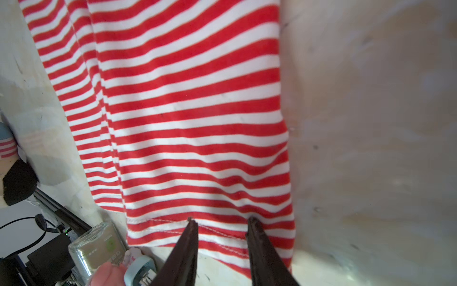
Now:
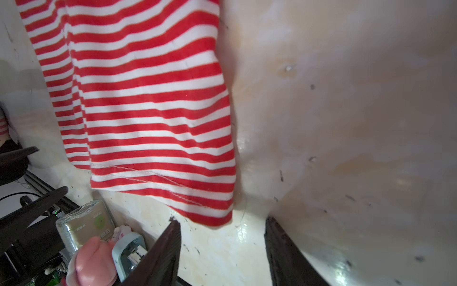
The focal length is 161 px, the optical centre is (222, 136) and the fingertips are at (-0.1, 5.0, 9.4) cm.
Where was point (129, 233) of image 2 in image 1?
[140, 256]
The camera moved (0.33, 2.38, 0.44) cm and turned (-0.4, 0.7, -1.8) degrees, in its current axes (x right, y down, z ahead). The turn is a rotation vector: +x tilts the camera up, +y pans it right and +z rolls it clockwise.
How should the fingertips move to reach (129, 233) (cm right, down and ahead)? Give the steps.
In image 1: (140, 256)
Lens distortion: small
Without the rotation = (140, 256) rotated by (0.4, -0.7, 1.8) degrees = (134, 252)
Parallax in y = 252 - 233 = 19 px
Pixels from centre = 252 - 136 = 116 px
Depth = (focal length · move down - pixels from centre · move ahead) / parallax = (161 · 2.38 - 116 · 0.44) / 19 = (383.18 - 51.04) / 19 = 332.14 / 19 = 17.5 cm
Right of the camera ≈ -10.2 cm
Down from the camera ≈ 9.9 cm
From the fingertips = (right, down, depth) - fingertips = (-10.2, 9.9, 17.5) - (-0.1, 5.0, 9.4) = (-10.1, 4.9, 8.1) cm
Between the fingers? no
